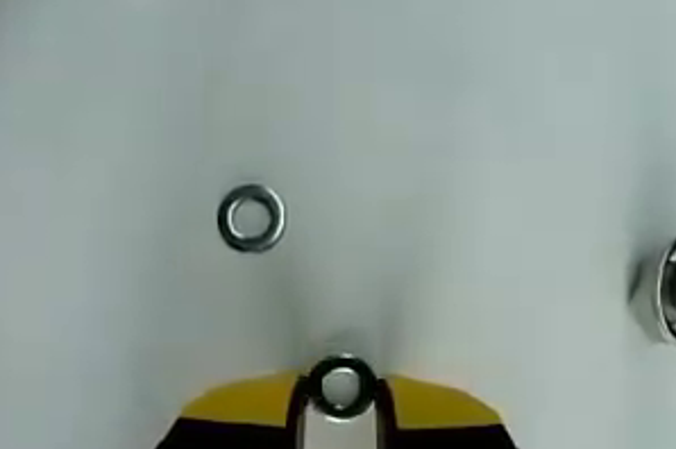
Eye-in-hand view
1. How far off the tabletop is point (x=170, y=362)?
0.0 inches.
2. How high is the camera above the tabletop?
5.2 inches.
